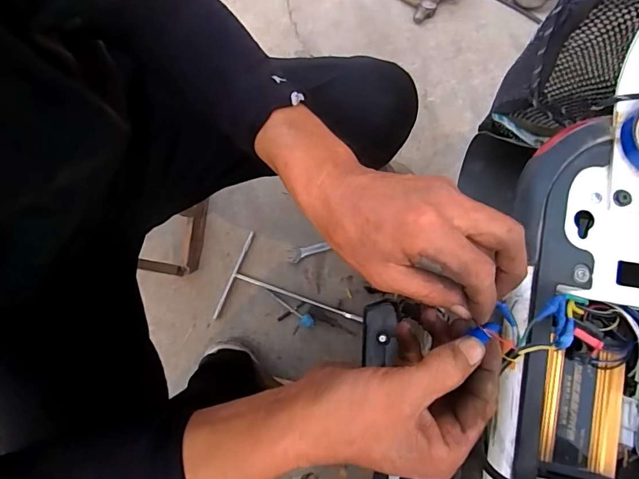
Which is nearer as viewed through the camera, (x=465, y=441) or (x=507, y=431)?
(x=465, y=441)

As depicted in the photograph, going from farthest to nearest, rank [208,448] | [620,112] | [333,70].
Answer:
[333,70] > [620,112] > [208,448]

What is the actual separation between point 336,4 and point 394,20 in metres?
0.15

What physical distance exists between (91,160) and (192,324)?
589 millimetres

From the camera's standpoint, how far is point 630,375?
12.46 inches

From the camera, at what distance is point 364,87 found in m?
0.41

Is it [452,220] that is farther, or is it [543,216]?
[543,216]

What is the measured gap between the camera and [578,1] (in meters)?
0.31

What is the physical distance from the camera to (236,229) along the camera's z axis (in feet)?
3.00

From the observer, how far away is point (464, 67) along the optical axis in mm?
959

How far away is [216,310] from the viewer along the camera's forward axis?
2.910ft

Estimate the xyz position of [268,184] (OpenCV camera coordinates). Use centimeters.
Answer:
(-11.2, -12.4, 94.2)

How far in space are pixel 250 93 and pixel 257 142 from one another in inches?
1.39

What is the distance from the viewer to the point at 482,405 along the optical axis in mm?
246

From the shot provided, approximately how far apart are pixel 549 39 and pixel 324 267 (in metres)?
0.63

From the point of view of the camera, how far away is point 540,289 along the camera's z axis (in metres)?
0.30

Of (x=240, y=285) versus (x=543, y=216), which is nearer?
(x=543, y=216)

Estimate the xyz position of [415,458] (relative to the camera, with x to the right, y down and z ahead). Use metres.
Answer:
(0.053, 0.120, 0.235)

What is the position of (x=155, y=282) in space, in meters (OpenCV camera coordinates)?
(-0.334, 0.085, 0.899)

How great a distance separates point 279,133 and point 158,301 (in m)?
0.71

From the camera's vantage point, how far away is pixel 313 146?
29.1cm

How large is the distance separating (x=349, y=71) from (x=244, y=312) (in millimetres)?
588

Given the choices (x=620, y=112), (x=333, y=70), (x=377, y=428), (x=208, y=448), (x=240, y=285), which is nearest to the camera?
(x=377, y=428)
